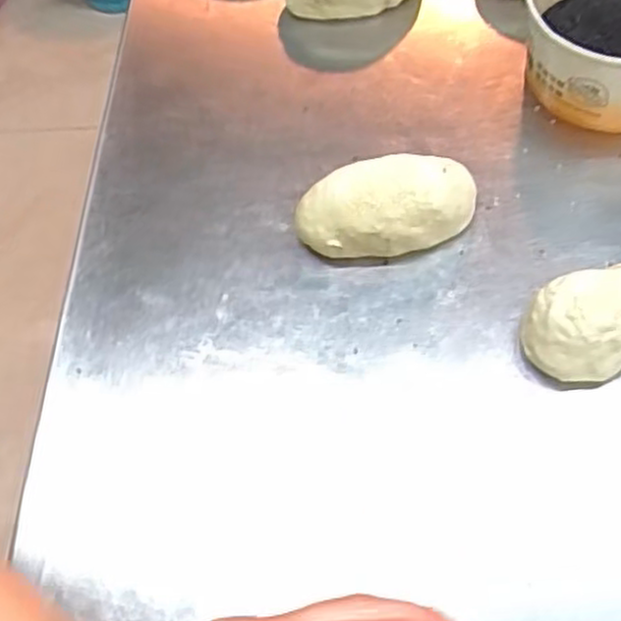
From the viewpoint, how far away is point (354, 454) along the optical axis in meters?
0.428

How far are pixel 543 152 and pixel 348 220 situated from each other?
147 mm

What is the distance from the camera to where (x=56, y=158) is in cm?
170.6

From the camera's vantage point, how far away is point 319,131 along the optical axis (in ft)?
1.681

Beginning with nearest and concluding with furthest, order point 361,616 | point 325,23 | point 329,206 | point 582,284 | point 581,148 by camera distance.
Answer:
point 361,616 < point 582,284 < point 329,206 < point 581,148 < point 325,23

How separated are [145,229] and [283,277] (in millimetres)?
98

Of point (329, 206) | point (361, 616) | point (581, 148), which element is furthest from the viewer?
point (581, 148)

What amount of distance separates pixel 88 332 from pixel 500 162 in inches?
10.82

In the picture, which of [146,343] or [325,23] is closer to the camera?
[146,343]

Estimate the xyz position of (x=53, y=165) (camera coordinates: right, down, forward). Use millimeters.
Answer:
(-561, -318, 1691)

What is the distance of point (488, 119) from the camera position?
19.69 inches

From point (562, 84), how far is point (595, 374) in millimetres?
189

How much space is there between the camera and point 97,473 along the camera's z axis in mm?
445

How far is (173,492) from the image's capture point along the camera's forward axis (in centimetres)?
44.1

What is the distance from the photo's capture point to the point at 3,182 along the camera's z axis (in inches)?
66.43

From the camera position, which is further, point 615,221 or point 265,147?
point 265,147

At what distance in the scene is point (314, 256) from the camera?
46.2cm

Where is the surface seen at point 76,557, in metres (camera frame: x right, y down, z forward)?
(-0.129, 0.136, 0.436)

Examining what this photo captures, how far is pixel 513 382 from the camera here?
16.42 inches

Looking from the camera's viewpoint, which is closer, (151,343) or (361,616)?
(361,616)

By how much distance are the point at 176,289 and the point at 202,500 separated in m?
0.125

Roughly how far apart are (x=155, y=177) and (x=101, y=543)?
23.0 cm

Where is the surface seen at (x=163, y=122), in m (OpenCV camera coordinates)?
(-0.103, -0.132, 0.537)
